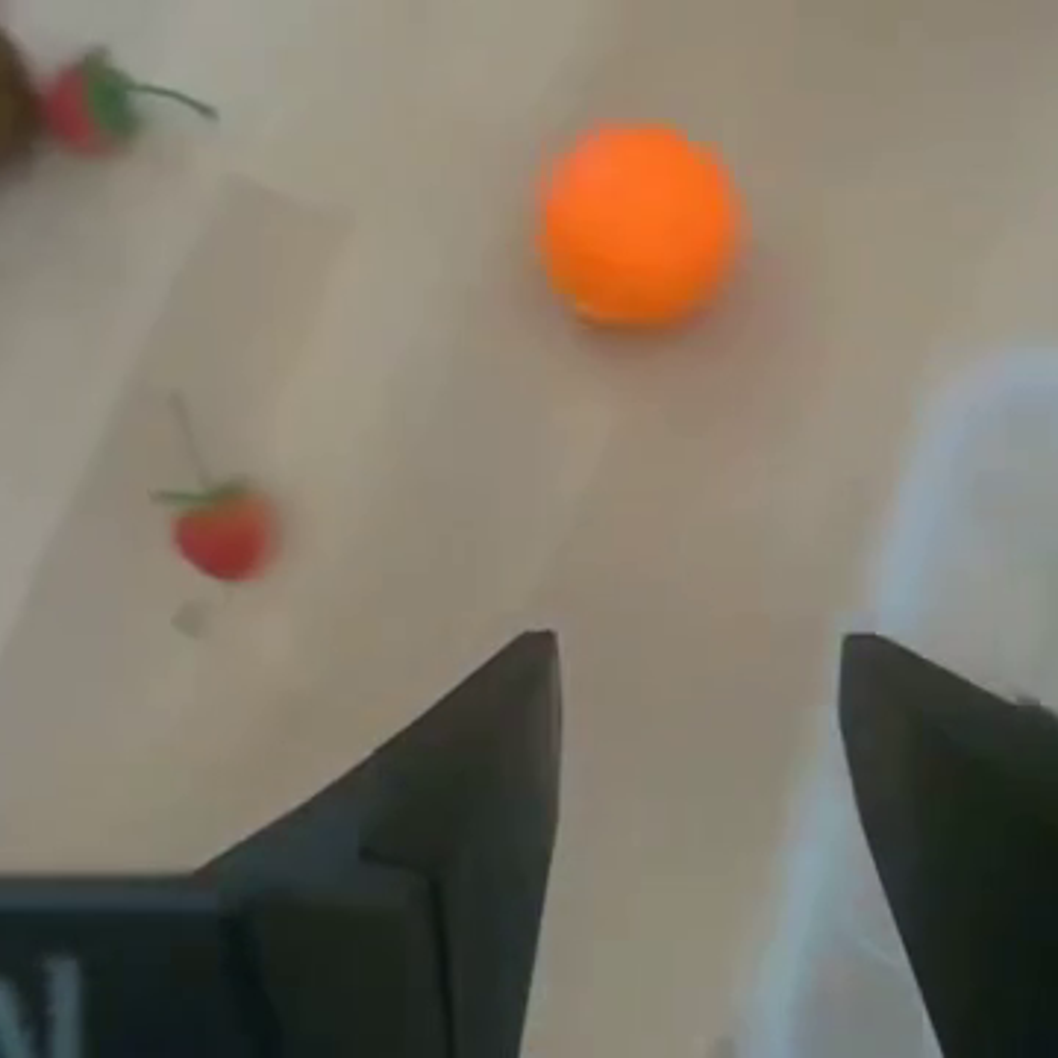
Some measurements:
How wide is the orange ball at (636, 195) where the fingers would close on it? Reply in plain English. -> The orange ball at (636, 195) has a width of 2.0 in.
